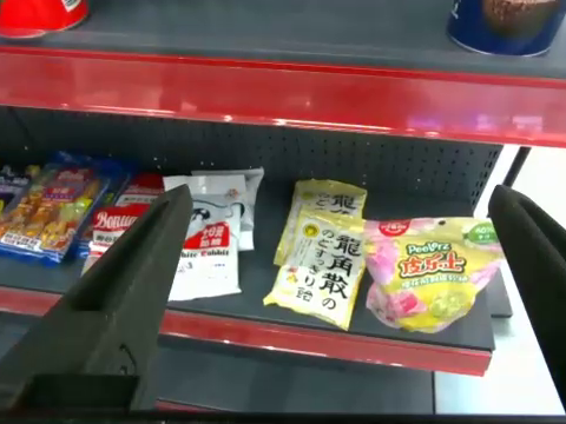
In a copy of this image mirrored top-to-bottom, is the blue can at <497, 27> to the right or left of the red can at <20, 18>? right
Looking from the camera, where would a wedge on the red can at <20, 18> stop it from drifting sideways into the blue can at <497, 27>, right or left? right
